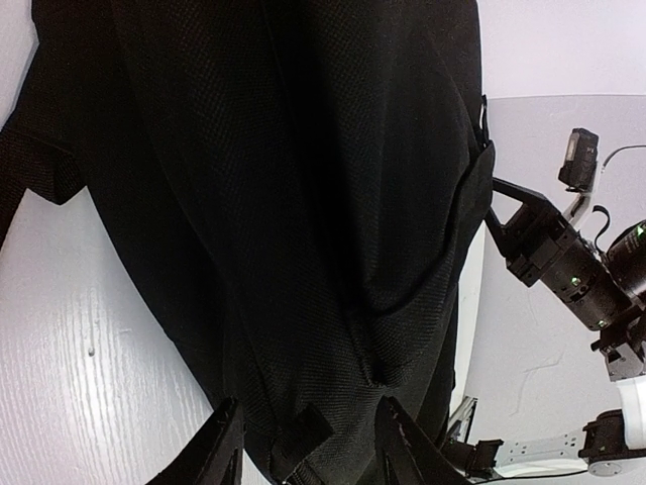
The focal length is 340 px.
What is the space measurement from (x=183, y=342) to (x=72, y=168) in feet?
0.343

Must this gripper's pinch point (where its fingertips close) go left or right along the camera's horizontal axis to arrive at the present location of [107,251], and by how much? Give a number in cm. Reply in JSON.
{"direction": "left", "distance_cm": 10.4}

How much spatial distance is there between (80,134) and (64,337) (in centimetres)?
9.7

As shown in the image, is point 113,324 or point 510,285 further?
point 510,285

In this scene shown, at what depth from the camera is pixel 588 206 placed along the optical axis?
0.240 meters

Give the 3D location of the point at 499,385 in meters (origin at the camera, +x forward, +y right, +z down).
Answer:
(0.702, 0.450, 0.363)

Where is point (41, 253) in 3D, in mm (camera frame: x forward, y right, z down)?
(126, -127, 8)

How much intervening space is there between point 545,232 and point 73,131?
330 millimetres

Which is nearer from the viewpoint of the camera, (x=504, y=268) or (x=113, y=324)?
(x=113, y=324)

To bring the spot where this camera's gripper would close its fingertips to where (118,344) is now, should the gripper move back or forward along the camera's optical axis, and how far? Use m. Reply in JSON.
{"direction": "forward", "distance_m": 0.063}

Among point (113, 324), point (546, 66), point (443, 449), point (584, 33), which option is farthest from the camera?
point (443, 449)

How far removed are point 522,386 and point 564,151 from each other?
0.558 meters

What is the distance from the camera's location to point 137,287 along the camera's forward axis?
0.155m

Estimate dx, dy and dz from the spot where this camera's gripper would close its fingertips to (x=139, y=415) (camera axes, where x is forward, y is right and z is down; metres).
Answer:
(0.070, -0.102, 0.053)

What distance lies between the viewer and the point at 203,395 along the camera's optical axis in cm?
19.9

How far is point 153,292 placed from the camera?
0.155m

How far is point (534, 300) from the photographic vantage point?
0.665 m

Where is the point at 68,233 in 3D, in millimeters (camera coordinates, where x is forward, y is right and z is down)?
(135, -117, -1)

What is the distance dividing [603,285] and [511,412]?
0.620 m

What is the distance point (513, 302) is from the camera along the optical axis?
697 millimetres

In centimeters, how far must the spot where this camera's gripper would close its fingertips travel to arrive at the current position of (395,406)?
2.4

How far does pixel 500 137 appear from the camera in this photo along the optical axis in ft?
2.376

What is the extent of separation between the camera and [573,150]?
0.237m

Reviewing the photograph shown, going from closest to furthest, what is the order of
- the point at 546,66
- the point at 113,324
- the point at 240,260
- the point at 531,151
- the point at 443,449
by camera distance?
the point at 240,260 → the point at 113,324 → the point at 546,66 → the point at 443,449 → the point at 531,151

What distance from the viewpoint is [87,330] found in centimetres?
14.3
